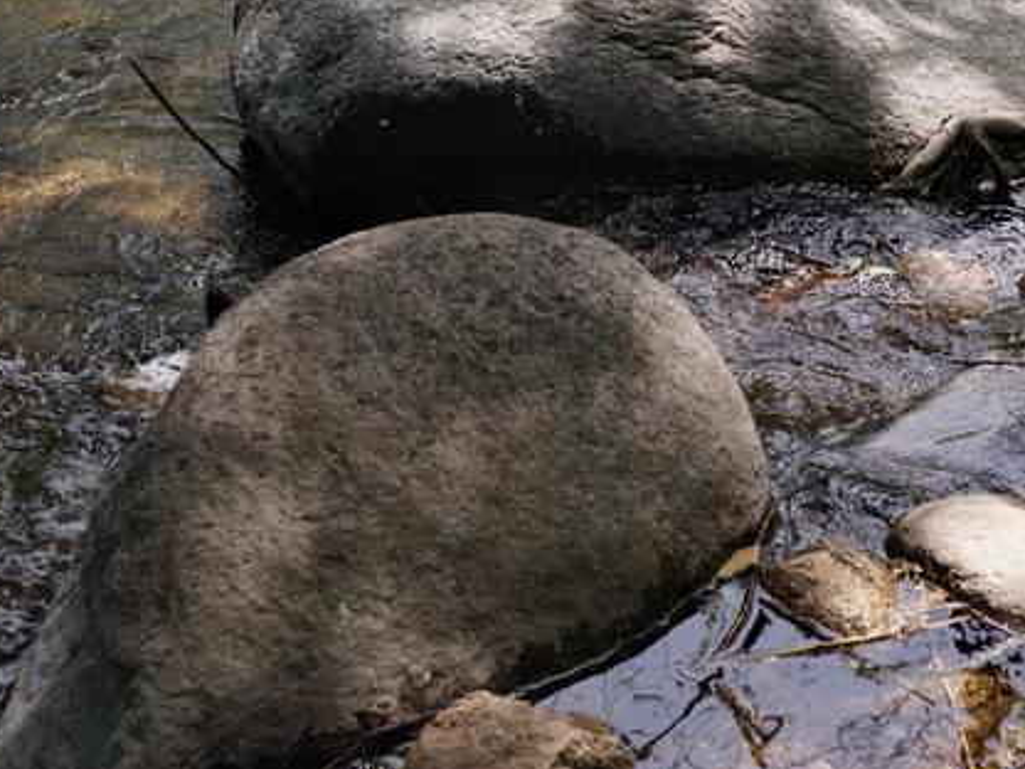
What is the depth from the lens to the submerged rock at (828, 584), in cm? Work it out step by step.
Edge pixels: (761, 588), (895, 588)
Physical size across the view ~ 24.9 cm
Apparent size = 895 - 761 = 134 px
Focal length ~ 1530 px
Distance from the camera = focal length * physical size / apparent size = 1530 * 24.9 / 134 = 284.3 cm
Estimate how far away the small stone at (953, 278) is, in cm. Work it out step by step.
Edge pixels: (896, 266), (997, 297)
Physical size across the view ~ 27.9 cm
Apparent size = sqrt((997 - 896)**2 + (297 - 266)**2) = 106 px
Distance from the camera = focal length * physical size / apparent size = 1530 * 27.9 / 106 = 402.7 cm
